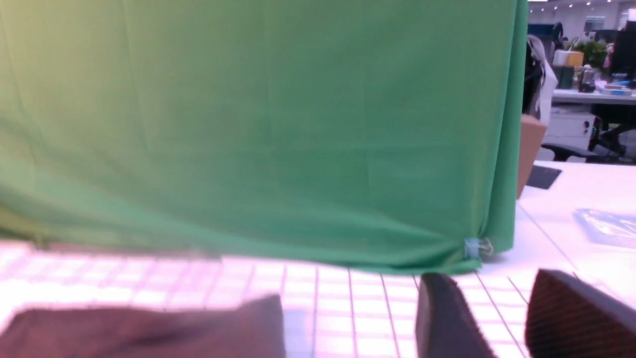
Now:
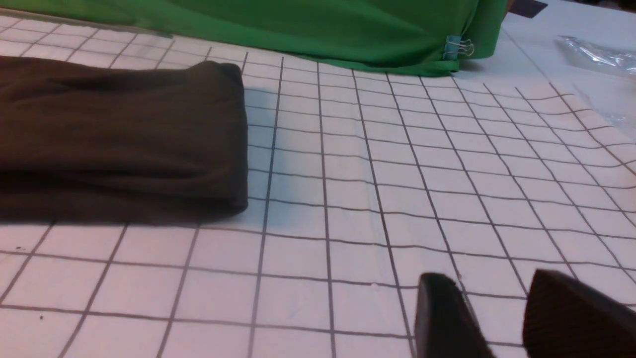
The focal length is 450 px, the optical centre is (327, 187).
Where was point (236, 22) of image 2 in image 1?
[275, 242]
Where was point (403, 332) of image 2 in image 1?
out of view
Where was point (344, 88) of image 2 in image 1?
[374, 300]
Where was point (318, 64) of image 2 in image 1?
[349, 273]
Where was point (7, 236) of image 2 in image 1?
out of view
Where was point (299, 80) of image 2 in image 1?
[333, 295]
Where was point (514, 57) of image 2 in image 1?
[534, 241]
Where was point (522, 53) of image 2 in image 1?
[542, 234]
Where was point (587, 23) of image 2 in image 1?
[602, 186]
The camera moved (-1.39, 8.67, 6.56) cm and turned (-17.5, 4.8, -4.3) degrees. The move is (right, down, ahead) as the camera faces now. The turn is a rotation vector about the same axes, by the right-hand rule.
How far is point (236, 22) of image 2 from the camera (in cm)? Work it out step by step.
Match in image 1: (275, 242)
Lens distortion: small
With the camera's turn undone = (275, 242) rotated by (17.5, -4.8, 4.3) degrees = (236, 98)
Disparity in y = 98 - 22 = 76 px
Pixels from centre = 98 - 187 = -89 px
Depth = (focal length * move down - pixels from centre * move ahead) / disparity = (450 * 8.67 - (-89) * 6.56) / 76 = (3901.5 - (-583.84)) / 76 = 4485.34 / 76 = 59.0 cm
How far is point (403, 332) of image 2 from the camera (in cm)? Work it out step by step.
Match in image 1: out of view, so can't triangulate
Depth by eye: about 28.4 cm
